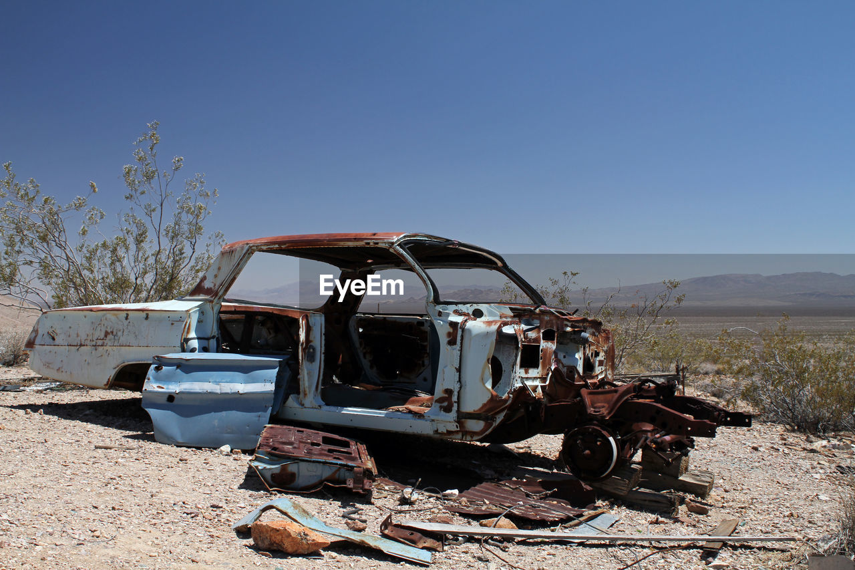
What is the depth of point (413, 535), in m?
3.34
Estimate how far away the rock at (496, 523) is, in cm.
370.5
